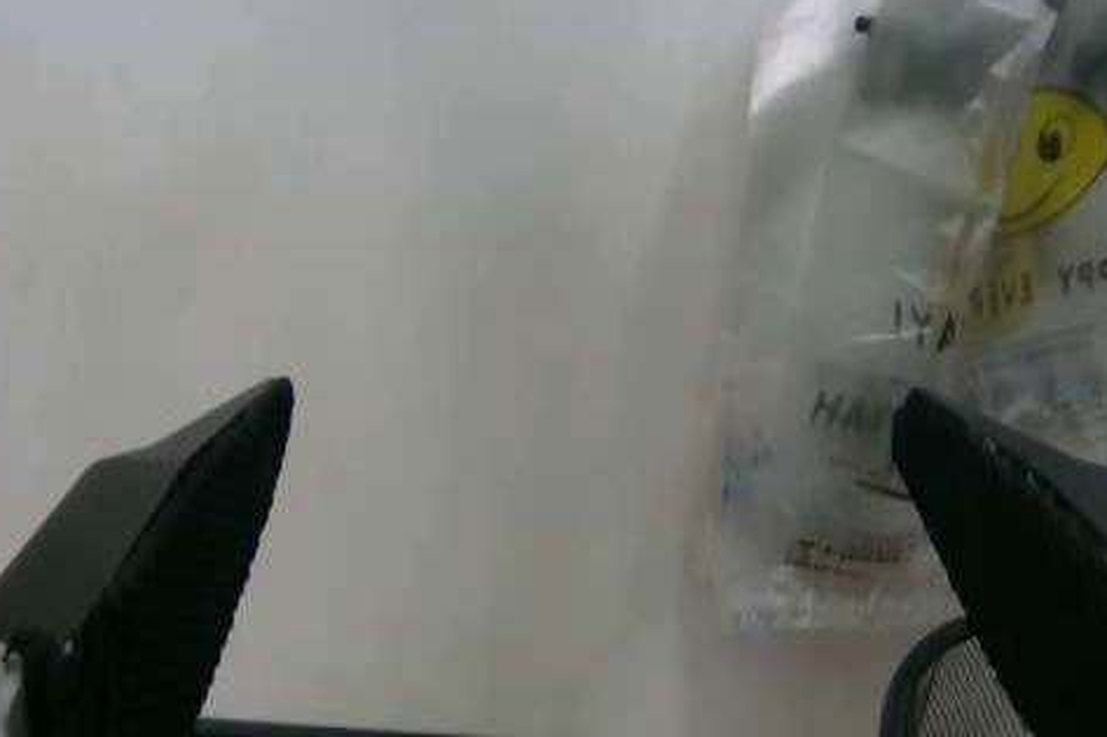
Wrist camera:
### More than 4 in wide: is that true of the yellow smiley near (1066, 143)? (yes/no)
no

